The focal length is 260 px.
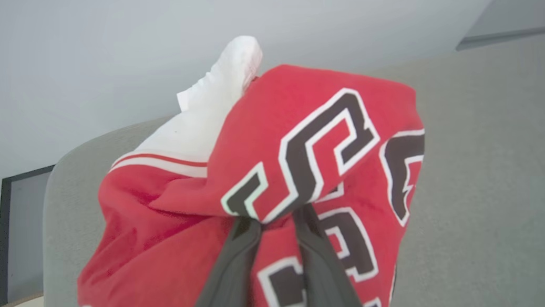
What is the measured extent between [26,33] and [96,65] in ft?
0.355

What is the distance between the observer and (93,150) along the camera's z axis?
41.9 cm

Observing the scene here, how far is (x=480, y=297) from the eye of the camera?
28.1 cm

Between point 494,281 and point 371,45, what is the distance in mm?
532

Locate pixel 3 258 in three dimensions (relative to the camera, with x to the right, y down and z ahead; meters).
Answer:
(-0.745, 0.289, 0.673)

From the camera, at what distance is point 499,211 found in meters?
0.313

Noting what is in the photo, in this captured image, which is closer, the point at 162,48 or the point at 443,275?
the point at 443,275

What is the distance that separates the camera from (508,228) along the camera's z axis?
305 mm

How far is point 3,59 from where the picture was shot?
0.437 metres

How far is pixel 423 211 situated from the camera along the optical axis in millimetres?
320

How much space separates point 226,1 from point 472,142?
44.4 centimetres

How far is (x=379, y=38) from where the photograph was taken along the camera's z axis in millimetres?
598

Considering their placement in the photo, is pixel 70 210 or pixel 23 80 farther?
pixel 23 80

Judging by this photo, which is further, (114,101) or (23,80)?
(114,101)

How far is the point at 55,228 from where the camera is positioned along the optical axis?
14.65 inches

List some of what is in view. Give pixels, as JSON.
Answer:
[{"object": "garment", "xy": [314, 132]}]

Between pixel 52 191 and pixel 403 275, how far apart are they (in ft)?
1.720

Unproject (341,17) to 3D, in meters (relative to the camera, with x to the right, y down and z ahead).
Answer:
(0.140, -0.272, 0.522)
